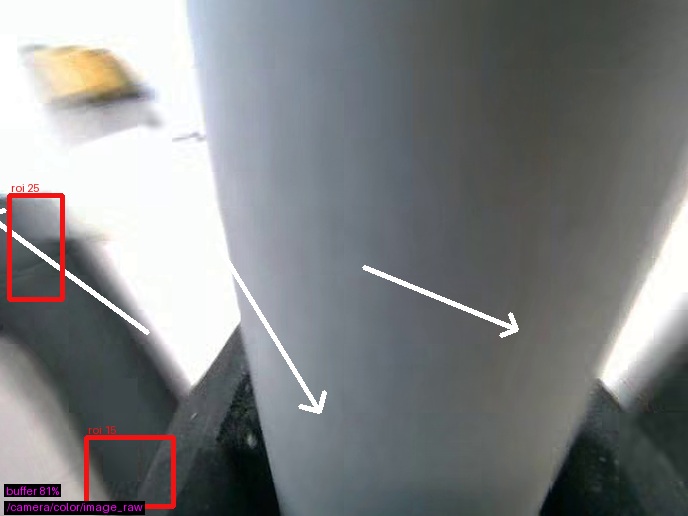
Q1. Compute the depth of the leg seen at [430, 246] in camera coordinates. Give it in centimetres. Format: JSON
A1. {"value_cm": 4.3}

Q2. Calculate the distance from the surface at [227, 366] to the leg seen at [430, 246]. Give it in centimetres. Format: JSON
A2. {"value_cm": 4.2}

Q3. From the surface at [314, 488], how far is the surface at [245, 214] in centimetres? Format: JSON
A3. {"value_cm": 3.9}

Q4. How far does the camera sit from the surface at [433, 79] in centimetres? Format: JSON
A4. {"value_cm": 3.6}

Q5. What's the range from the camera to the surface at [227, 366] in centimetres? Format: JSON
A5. {"value_cm": 6.9}

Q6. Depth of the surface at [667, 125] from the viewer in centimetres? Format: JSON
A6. {"value_cm": 4.0}

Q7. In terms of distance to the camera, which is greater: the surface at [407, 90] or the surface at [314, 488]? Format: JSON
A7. {"value": "surface at [314, 488]"}

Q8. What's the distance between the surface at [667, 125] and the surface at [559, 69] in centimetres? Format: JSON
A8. {"value_cm": 1.4}

